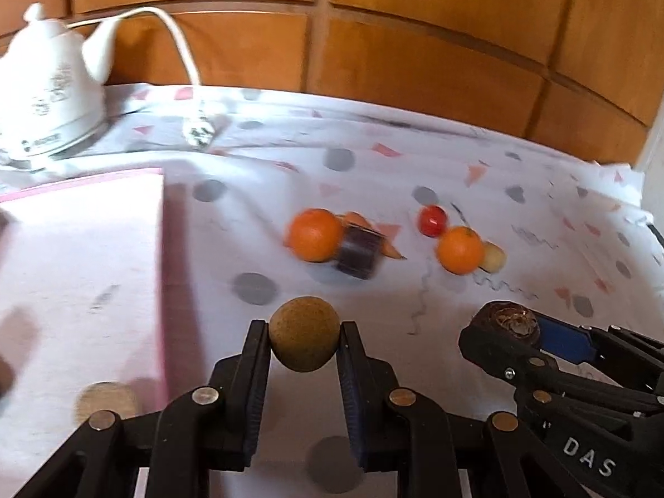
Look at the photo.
What's the round tan-brown fruit seen at (x=304, y=334)'s width?
2.4 centimetres
When you look at this photo, can you tell me which of the two, the pale yellow fruit seen at (x=494, y=257) or the pink tray seen at (x=72, y=269), is positioned farther away from the camera that took it?
the pale yellow fruit
How do the red fruit seen at (x=434, y=220) and the round tan-brown fruit seen at (x=304, y=334) compare, which is closer to the camera?
the round tan-brown fruit
camera to the white teapot-shaped kettle seen at (x=45, y=92) distance pls
27.1 centimetres
